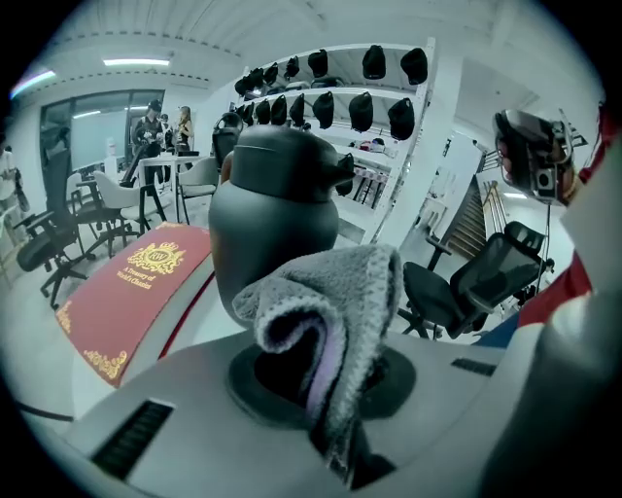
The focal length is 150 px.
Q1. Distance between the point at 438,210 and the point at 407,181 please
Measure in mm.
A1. 2567 mm.

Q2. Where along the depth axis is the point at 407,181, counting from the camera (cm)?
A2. 105.3 cm.

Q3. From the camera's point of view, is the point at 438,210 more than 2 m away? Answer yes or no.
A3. Yes.

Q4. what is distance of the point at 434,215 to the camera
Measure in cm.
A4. 303.3 cm.

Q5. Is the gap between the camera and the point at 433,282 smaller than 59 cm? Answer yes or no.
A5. No.

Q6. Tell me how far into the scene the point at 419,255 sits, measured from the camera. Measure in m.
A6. 2.113 m.

